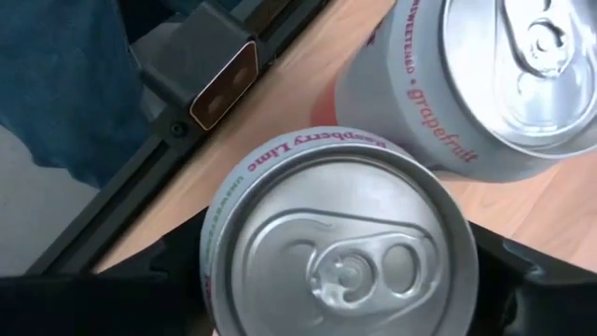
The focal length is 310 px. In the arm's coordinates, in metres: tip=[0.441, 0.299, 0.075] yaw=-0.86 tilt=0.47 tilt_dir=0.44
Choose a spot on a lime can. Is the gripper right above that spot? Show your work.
Lime can: at (336, 243)
Where the gripper would land: (325, 220)
Offset right in the picture ≈ -0.009 m, after correcting for the viewing angle (in raw pixels, the point is right of the landing spot)
Offset up in the picture ≈ -0.001 m
Picture right, in the arm's axes = (cos(yaw), sin(yaw)) = (cos(-0.86), sin(-0.86)) = (0.652, -0.758)
Picture up, in the arm's axes = (-sin(yaw), cos(yaw)) = (0.758, 0.652)
Move = offset right × picture right + offset up × picture up = -0.009 × (0.652, -0.758) + (-0.001) × (0.758, 0.652) = (-0.007, 0.006) m
New position = tip + move = (0.441, 0.299) + (-0.007, 0.006) = (0.434, 0.305) m
Distance to move = √((-0.007)² + 0.006²) = 0.009 m
Lined up (within 0.02 m)? 0.009 < 0.02, so yes
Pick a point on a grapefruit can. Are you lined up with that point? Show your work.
Grapefruit can: at (494, 75)
Where the gripper would land: (325, 220)
Offset right in the picture ≈ 0.029 m
Offset up in the picture ≈ 0.036 m
Picture right, in the arm's axes = (cos(yaw), sin(yaw)) = (cos(-0.86), sin(-0.86)) = (0.652, -0.758)
Picture up, in the arm's axes = (-sin(yaw), cos(yaw)) = (0.758, 0.652)
Move = offset right × picture right + offset up × picture up = 0.029 × (0.652, -0.758) + 0.036 × (0.758, 0.652) = (0.046, 0.001) m
New position = tip + move = (0.441, 0.299) + (0.046, 0.001) = (0.487, 0.300) m
Distance to move = √(0.046² + 0.001²) = 0.046 m
Lined up (within 0.02 m)? 0.046 ≥ 0.02, so no
